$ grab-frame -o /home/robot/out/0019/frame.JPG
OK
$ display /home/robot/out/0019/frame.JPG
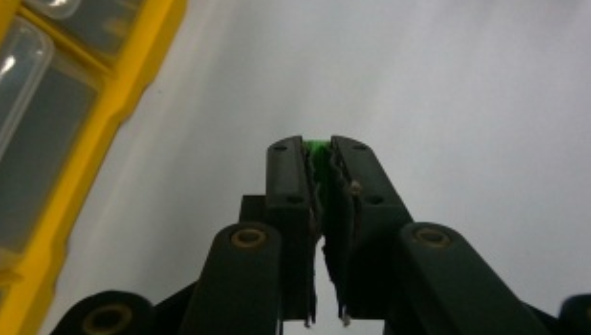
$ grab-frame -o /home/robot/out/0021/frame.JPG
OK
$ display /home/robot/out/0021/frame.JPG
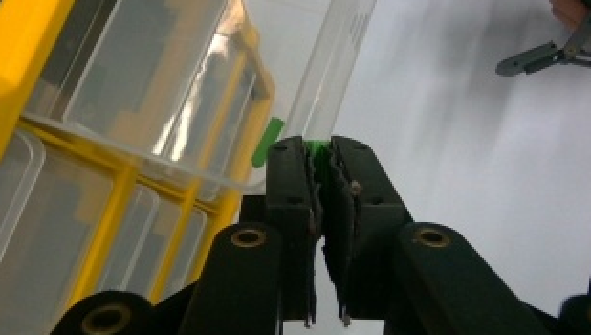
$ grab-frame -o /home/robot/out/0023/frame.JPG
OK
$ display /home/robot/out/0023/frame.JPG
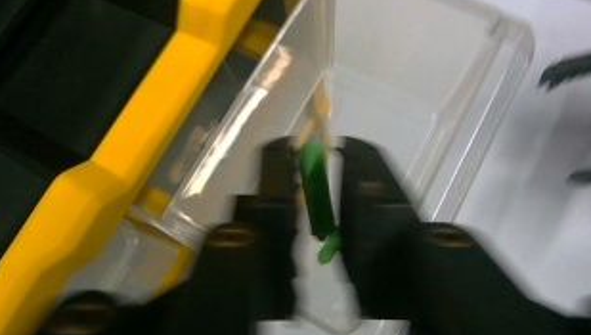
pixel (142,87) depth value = 0.130 meters
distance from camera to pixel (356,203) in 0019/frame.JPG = 0.080 meters
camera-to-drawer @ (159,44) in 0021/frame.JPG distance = 0.172 meters
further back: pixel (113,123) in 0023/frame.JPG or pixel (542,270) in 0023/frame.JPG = pixel (542,270) in 0023/frame.JPG
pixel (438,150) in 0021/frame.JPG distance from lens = 0.409 meters
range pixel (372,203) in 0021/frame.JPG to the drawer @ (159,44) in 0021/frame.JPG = 0.130 meters
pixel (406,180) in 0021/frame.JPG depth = 0.405 meters
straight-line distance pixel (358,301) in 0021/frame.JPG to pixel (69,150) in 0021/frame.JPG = 0.132 meters
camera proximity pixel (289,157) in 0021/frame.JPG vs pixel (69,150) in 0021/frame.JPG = pixel (289,157) in 0021/frame.JPG
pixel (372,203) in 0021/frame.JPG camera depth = 0.081 meters
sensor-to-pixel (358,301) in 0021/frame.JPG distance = 0.083 meters
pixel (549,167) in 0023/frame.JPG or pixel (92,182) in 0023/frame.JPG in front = pixel (92,182) in 0023/frame.JPG
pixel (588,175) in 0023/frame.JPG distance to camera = 0.309 meters
